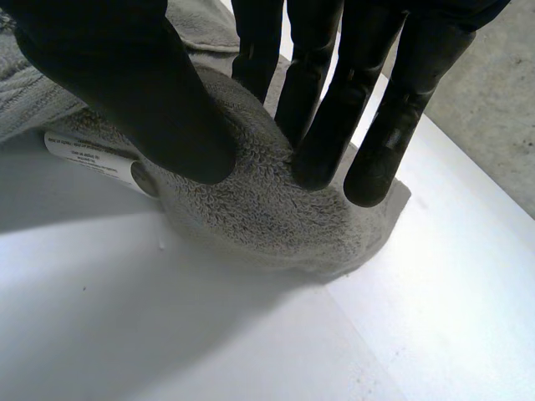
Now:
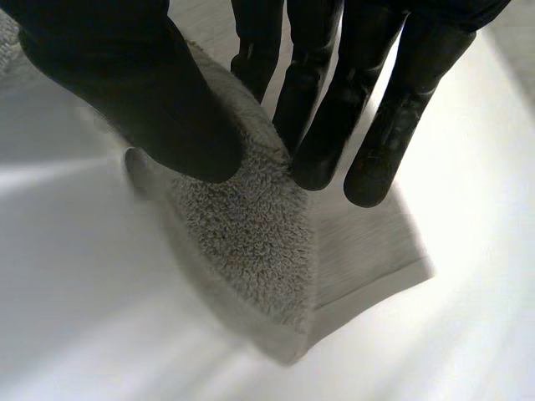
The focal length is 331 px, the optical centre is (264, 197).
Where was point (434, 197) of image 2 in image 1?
out of view
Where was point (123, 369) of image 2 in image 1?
out of view
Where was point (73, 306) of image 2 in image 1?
out of view
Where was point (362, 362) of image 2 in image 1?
out of view
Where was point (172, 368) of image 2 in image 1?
out of view
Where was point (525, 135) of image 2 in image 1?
out of view
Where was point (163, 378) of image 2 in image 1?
out of view
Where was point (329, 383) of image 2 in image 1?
out of view
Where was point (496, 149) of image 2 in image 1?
out of view
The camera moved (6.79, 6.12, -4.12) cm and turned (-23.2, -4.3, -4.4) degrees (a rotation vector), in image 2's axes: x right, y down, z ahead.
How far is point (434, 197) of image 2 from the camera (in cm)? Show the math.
In image 1: out of view, so can't triangulate
Depth: about 30.8 cm
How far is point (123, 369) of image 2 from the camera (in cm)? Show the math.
In image 1: out of view, so can't triangulate
Depth: about 15.4 cm
